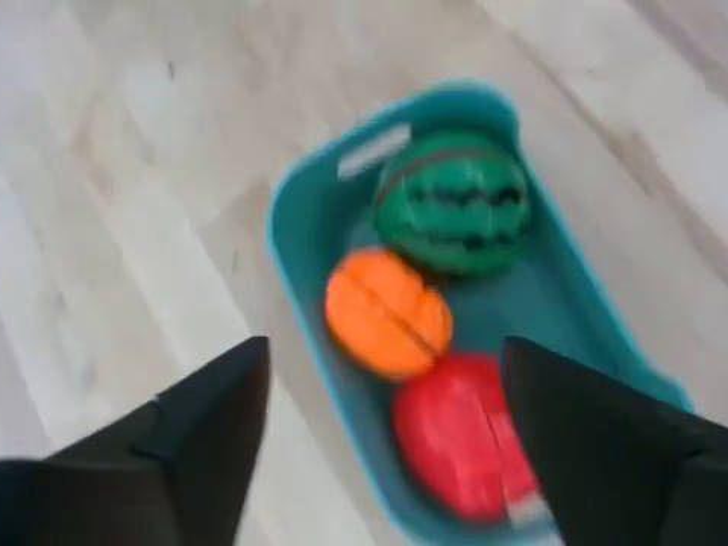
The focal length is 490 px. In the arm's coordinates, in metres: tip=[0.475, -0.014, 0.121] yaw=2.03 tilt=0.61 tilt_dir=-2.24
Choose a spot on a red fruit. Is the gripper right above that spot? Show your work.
Red fruit: at (457, 439)
Where the gripper would land: (432, 368)
Error right in the image ≈ 0.008 m
Error up in the image ≈ -0.024 m
Image right, in the arm's axes = (cos(yaw), sin(yaw)) = (cos(2.03), sin(2.03)) = (-0.443, 0.896)
Image up, in the arm's axes = (-sin(yaw), cos(yaw)) = (-0.896, -0.443)
Move = error right × image right + error up × image up = 0.008 × (-0.443, 0.896) + (-0.024) × (-0.896, -0.443) = (0.018, 0.018) m
Goal = tip + move = (0.475, -0.014) + (0.018, 0.018) = (0.493, 0.004) m
Length of the move = √(0.018² + 0.018²) = 0.025 m
Lined up (within 0.02 m)? 0.025 ≥ 0.02, so no
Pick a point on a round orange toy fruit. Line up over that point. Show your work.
Round orange toy fruit: at (390, 319)
Where the gripper would land: (432, 368)
Error right in the image ≈ -0.014 m
Error up in the image ≈ 0.017 m
Image right, in the arm's axes = (cos(yaw), sin(yaw)) = (cos(2.03), sin(2.03)) = (-0.443, 0.896)
Image up, in the arm's axes = (-sin(yaw), cos(yaw)) = (-0.896, -0.443)
Move = error right × image right + error up × image up = -0.014 × (-0.443, 0.896) + 0.017 × (-0.896, -0.443) = (-0.009, -0.020) m
Goal = tip + move = (0.475, -0.014) + (-0.009, -0.020) = (0.466, -0.034) m
Length of the move = √((-0.009)² + (-0.020)²) = 0.022 m
Lined up before the move (within 0.02 m)? 0.022 ≥ 0.02, so no
